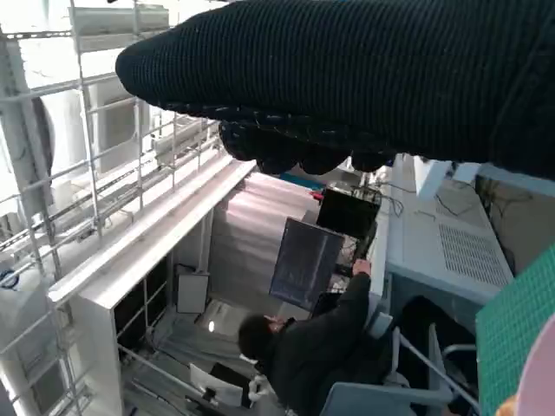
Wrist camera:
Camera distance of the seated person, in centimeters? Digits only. 116.7
